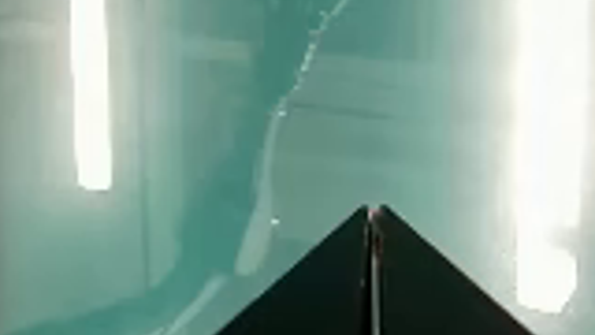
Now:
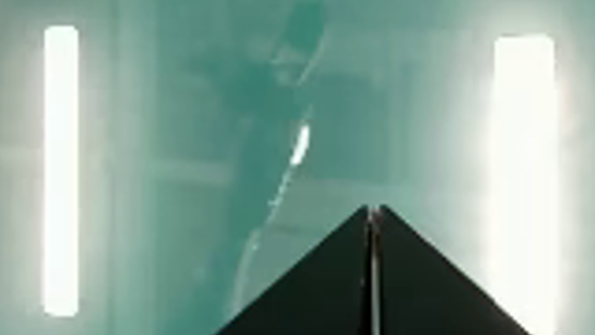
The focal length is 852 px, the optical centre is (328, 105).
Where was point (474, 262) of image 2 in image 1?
[498, 139]
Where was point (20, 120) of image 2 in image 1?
out of view
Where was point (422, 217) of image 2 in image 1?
[447, 95]
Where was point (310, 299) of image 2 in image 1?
on the gripper
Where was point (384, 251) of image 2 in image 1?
on the gripper
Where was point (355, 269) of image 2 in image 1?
on the gripper
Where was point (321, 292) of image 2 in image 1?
on the gripper
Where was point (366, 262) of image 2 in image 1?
on the gripper
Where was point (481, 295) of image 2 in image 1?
on the gripper
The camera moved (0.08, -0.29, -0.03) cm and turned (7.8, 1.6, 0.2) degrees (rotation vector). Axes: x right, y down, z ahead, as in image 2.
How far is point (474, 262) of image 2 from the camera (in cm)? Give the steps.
In image 1: (498, 139)
Lens distortion: small
Corrected for the turn = (498, 139) rotated by (-7.8, -1.6, -0.2) degrees = (476, 255)
Shift in y = 255 - 262 = -7 px, too small to triangulate
Estimated depth ≈ 38.9 cm
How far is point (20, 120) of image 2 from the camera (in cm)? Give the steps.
In image 1: out of view, so can't triangulate
Estimated depth ≈ 48.0 cm
